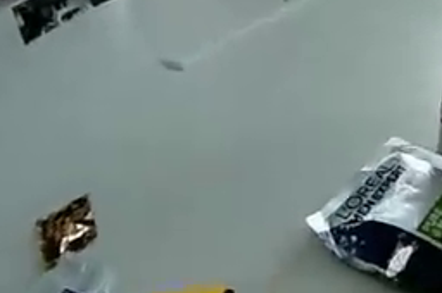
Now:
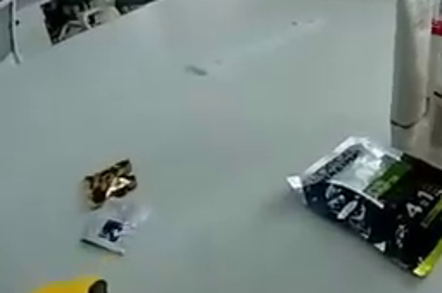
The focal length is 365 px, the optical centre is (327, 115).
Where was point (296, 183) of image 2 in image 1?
[319, 225]
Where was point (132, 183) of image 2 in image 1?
[91, 231]
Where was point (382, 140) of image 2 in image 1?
[425, 144]
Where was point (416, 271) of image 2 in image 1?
out of view
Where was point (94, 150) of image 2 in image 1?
[47, 182]
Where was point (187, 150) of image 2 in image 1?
[160, 178]
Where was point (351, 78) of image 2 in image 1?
[368, 62]
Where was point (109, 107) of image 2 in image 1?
[67, 121]
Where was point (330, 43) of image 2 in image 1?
[333, 21]
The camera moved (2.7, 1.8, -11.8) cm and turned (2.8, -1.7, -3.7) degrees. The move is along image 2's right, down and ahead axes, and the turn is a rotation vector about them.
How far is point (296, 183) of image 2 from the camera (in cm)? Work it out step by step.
Same point in image 1: (319, 225)
Lens distortion: small
Without the rotation = (319, 225) rotated by (-2.8, 1.7, 3.7) degrees = (322, 244)
Shift in y = 244 - 183 = 61 px
Pixels from centre = 244 - 115 = 129 px
Depth = (focal length × move down - pixels from centre × move ahead) / shift = (365 × 1.8 - 129 × (-11.8)) / 61 = (657 - (-1522.2)) / 61 = 2179.2 / 61 = 35.7 cm
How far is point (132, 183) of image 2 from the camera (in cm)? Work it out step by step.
Same point in image 1: (91, 231)
Lens distortion: too large to triangulate
Depth ≈ 36.2 cm
